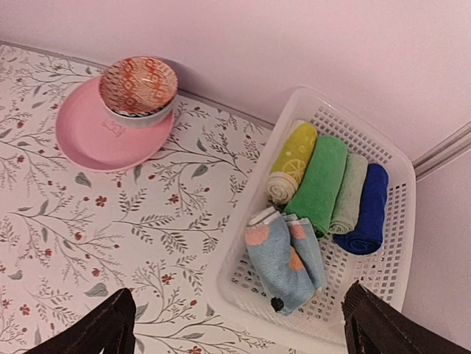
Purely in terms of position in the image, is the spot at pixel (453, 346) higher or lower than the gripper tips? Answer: Lower.
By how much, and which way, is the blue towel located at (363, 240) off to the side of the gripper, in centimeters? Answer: Right: 19.2 cm.
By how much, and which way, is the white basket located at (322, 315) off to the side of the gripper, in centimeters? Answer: Right: 13.0 cm.
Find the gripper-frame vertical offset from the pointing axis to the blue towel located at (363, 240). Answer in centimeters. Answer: Down: 14.6 cm.
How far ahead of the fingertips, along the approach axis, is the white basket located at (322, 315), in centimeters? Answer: 14.3 cm.
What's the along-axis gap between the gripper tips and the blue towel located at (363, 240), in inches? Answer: 8.0 in.
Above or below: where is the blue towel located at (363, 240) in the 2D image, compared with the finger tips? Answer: Above.
